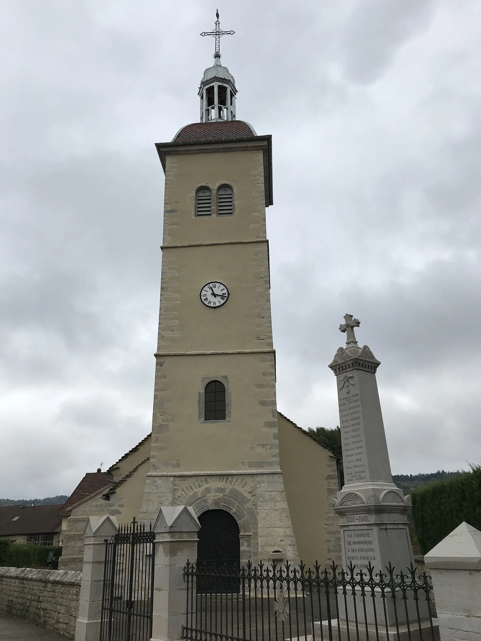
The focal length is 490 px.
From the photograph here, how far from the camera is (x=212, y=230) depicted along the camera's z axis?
656 inches

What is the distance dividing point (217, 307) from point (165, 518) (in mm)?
8884

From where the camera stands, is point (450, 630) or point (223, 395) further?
point (223, 395)

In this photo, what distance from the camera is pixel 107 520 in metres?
8.98

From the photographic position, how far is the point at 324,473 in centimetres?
1480

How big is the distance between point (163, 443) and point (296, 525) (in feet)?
14.8

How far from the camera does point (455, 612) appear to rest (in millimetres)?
4281

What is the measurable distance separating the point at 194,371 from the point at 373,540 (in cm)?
876

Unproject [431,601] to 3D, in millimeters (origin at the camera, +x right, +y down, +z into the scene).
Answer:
(3554, 5225, 9039)

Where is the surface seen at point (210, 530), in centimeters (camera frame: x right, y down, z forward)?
(-79, 555, 1287)

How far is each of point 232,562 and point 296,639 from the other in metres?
6.02

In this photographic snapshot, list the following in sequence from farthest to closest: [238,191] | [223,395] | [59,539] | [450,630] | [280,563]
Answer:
[59,539]
[238,191]
[223,395]
[280,563]
[450,630]

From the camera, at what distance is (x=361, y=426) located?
751cm

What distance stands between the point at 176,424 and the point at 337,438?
1916 cm

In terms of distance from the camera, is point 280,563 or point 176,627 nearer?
point 176,627

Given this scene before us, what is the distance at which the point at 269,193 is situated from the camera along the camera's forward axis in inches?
824

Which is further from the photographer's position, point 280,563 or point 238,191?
point 238,191

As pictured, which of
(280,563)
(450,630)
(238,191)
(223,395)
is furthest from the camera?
(238,191)

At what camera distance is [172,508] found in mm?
7473

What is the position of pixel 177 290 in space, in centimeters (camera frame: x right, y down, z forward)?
(-205, -98, 1591)

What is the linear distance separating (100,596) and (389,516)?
5420 mm

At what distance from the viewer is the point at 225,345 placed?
1498 centimetres

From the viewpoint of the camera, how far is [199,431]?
45.9 ft
